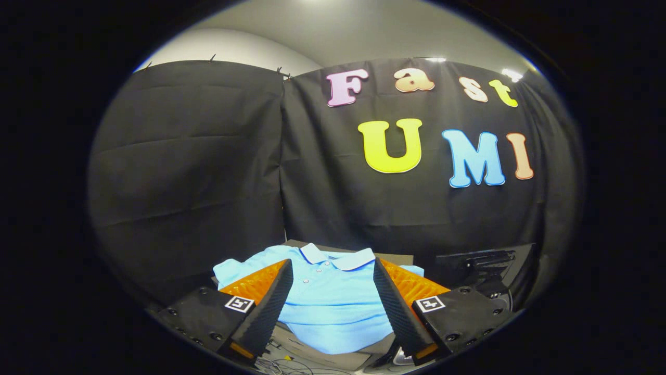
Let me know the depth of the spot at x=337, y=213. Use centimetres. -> 88.7
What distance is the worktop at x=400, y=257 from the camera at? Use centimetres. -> 37.4
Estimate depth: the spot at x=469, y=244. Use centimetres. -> 60.7
